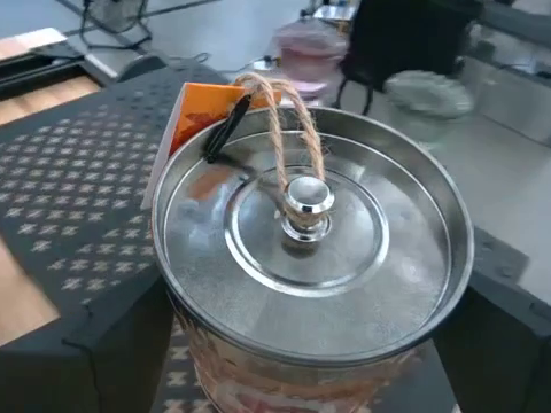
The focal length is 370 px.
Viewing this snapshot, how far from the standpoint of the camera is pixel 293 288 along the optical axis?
0.075 meters

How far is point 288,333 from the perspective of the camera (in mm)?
70

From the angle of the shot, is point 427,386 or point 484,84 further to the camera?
point 484,84

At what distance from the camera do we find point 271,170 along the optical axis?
9.5 centimetres

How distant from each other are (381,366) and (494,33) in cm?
297.3

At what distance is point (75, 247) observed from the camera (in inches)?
7.75

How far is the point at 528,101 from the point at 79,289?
9.775ft

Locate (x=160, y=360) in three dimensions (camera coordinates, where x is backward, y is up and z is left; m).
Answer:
(-0.087, -0.037, 0.027)

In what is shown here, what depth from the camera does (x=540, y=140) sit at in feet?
7.241

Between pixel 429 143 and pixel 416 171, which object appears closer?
pixel 416 171

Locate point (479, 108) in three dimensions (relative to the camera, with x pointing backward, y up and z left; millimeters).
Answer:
(-2366, 611, -1268)

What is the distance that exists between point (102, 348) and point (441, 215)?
7.9 cm

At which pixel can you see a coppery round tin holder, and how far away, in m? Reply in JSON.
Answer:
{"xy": [310, 230], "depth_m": 0.083}

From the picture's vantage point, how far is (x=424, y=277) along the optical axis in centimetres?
8.2

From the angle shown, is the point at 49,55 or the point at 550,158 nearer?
the point at 49,55

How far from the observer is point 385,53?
2.240 m

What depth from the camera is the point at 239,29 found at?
2807 millimetres
